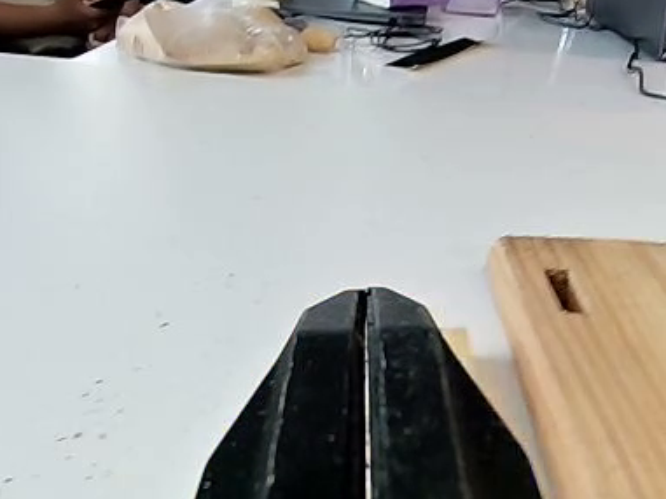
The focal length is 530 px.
What's the depth of pixel <546, 281> in this frame?
(A) 5.1 inches
(B) 10.0 inches
B

Pick the nearer of pixel <506, 249> and pixel <651, 70>.
(A) pixel <506, 249>
(B) pixel <651, 70>
A

Depth estimate for pixel <546, 477>, please.
(A) 10.5 inches
(B) 7.5 inches
B

So how far is pixel <651, 70> from pixel <90, 464>?
(A) 29.8 inches
(B) 64.7 inches
A

distance camera pixel <90, 464>
(A) 4.5 inches
(B) 7.7 inches
B

